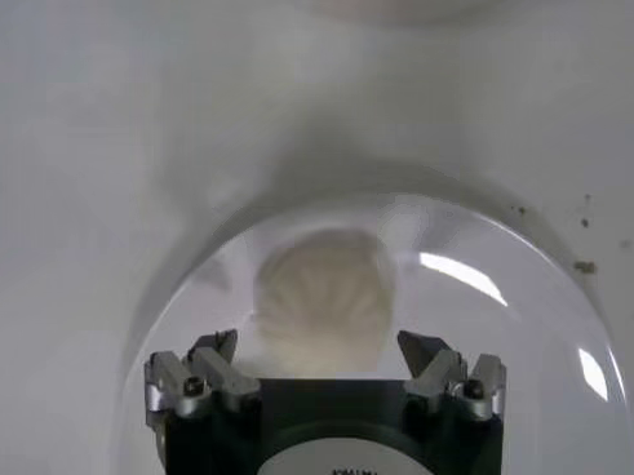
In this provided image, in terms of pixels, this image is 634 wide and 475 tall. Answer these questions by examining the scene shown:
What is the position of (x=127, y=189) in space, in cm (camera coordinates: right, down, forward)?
(-12.1, -3.1, 26.4)

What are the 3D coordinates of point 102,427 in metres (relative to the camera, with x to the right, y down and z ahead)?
(-0.139, 0.123, 0.266)

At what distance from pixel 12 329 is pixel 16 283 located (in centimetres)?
3.0

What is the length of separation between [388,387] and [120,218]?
0.196 meters

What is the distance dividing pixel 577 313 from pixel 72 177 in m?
0.329

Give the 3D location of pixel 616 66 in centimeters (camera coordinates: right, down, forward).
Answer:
(19.9, -11.4, 28.8)

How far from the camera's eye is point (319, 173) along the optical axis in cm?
27.4

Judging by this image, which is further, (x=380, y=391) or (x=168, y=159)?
(x=168, y=159)

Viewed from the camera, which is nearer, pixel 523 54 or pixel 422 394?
pixel 422 394

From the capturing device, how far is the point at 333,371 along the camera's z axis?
271 mm

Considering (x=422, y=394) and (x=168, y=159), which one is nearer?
(x=422, y=394)

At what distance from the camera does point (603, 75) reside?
28.8 cm

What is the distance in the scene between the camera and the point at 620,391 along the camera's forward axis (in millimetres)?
277

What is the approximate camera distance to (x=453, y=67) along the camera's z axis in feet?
0.917

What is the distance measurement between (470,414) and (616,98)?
0.255 meters

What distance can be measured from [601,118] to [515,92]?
61mm

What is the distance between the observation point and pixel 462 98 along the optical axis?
0.920 ft

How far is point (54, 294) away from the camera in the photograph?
262 millimetres

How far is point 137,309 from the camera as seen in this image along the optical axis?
0.872 ft

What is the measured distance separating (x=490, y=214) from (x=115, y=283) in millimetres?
248

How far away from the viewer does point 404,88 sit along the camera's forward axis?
0.909ft
